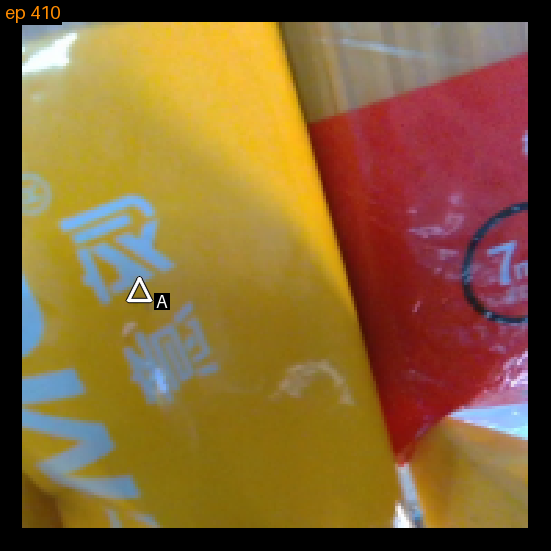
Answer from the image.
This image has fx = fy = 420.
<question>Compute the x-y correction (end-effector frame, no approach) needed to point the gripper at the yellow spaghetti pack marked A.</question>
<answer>Left: 14 mm and up: 47 mm</answer>
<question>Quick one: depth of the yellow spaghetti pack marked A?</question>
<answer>55 mm</answer>
